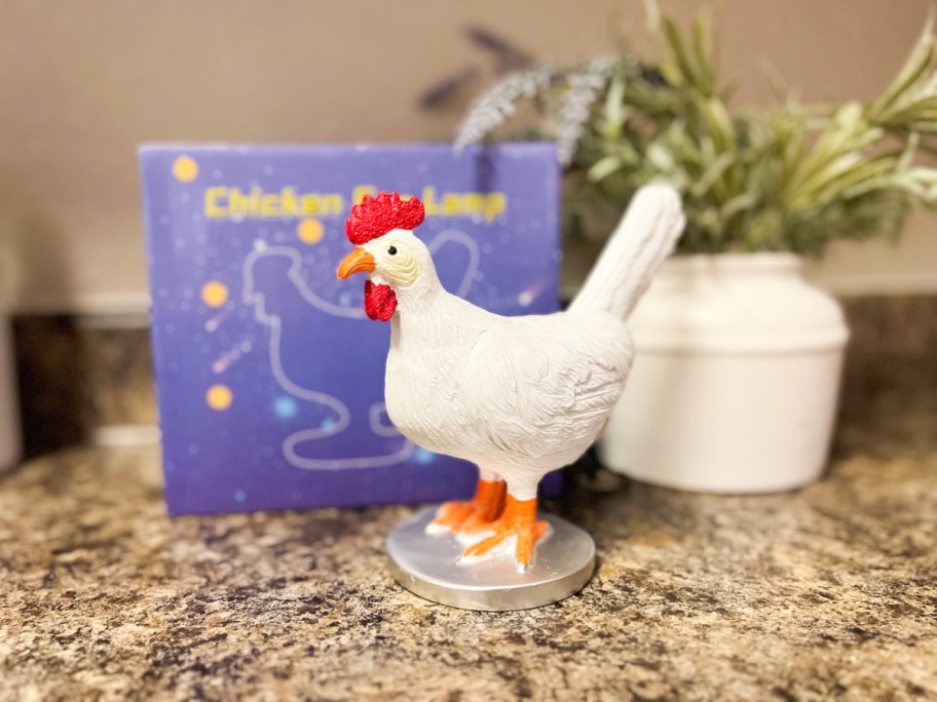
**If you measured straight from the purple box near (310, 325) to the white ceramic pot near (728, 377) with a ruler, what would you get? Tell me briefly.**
About 0.189m, straight-line.

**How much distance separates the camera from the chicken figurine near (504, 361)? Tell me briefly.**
Maybe 0.331m.

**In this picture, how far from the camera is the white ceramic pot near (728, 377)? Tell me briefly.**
Roughly 0.430m.

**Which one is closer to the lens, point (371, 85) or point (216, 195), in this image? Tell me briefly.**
Point (216, 195), I think.

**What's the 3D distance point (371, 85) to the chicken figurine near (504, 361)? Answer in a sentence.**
They're about 0.249m apart.

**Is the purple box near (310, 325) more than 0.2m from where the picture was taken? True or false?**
true

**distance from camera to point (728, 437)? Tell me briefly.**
About 0.436m.

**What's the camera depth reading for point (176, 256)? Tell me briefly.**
Approximately 0.402m.

